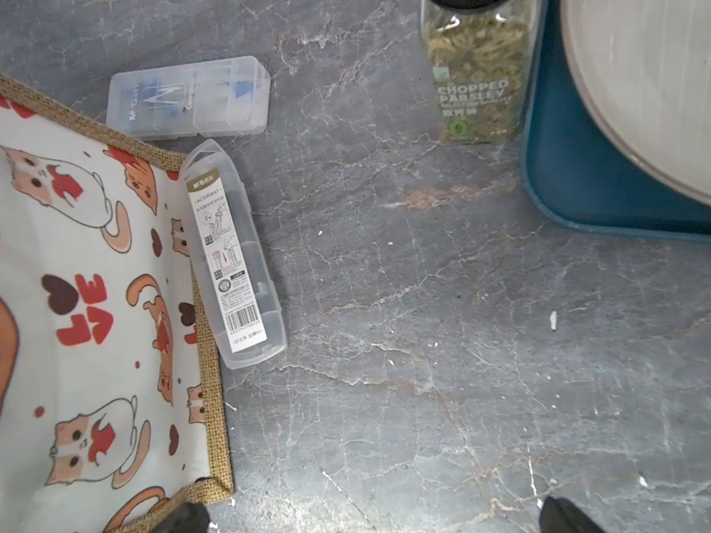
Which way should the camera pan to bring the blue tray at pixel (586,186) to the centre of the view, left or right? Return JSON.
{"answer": "right"}
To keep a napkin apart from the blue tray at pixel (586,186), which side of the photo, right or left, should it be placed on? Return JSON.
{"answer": "left"}
